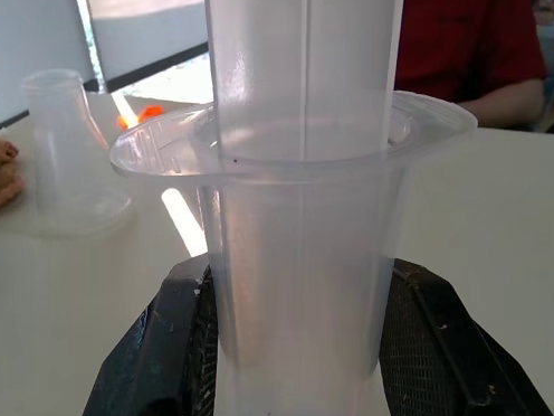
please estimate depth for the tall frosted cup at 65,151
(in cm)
about 37.6 cm

